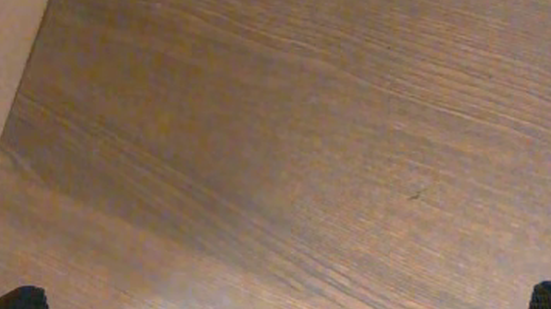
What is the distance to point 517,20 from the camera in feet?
1.20

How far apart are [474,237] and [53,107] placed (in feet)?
1.21

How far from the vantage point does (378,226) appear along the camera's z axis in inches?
15.02

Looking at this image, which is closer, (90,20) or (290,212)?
(290,212)

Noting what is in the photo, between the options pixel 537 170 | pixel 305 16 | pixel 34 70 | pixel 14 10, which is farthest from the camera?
pixel 34 70

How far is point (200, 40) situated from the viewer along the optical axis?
0.42 m

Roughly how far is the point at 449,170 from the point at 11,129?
0.38 meters

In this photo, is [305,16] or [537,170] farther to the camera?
[305,16]

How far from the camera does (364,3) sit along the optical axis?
1.284ft

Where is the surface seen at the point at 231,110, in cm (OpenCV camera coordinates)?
(-3.6, -3.6, 41.2)

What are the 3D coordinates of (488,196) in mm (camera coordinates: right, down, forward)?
(157, 31, 365)

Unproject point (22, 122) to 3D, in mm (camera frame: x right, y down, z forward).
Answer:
(-227, -29, 456)

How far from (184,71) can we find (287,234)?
0.522 feet

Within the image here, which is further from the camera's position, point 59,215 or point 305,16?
point 59,215

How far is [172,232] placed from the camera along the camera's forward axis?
419 mm

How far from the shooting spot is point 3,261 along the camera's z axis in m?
0.45

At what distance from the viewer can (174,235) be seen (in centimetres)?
41.8

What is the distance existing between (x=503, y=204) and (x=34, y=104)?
401 millimetres

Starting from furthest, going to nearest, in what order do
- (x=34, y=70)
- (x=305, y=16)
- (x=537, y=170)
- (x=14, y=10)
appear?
(x=34, y=70) → (x=14, y=10) → (x=305, y=16) → (x=537, y=170)

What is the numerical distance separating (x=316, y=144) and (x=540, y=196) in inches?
6.64

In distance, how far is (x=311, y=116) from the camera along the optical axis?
39.7 cm

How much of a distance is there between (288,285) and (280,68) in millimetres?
171

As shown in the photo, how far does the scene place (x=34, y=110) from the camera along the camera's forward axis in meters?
0.45
